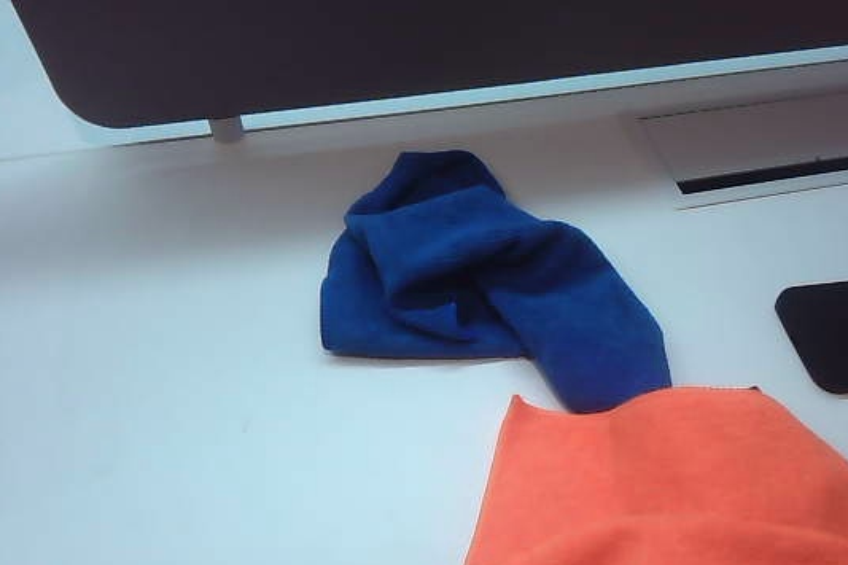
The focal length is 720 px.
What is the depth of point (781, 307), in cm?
46.2
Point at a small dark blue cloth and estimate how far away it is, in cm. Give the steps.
Position in the image: (443, 271)
Endpoints: (339, 237), (648, 312)
Span in pixels = √((648 − 339)² + (312 − 237)²) = 318 px
True span ≈ 20.2 cm
Depth = focal length × true span ÷ span in pixels = 720 × 20.2 ÷ 318 = 45.7 cm
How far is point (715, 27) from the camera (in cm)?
57.7
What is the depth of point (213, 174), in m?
0.53
